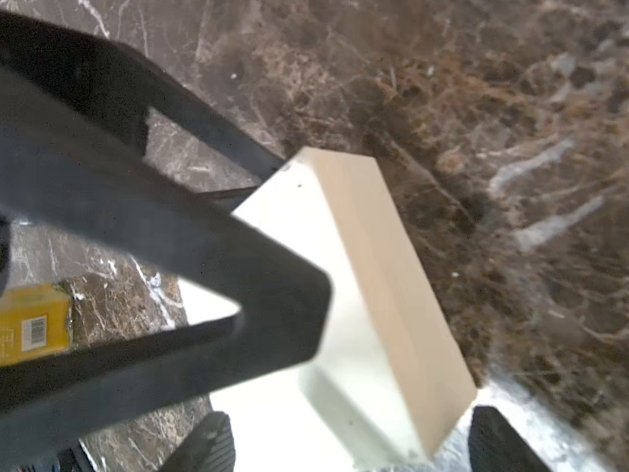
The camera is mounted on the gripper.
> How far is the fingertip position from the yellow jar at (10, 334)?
294 millimetres
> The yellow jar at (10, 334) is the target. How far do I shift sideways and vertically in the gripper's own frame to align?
240 millimetres to the left / 101 millimetres down
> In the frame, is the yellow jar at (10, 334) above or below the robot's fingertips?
above
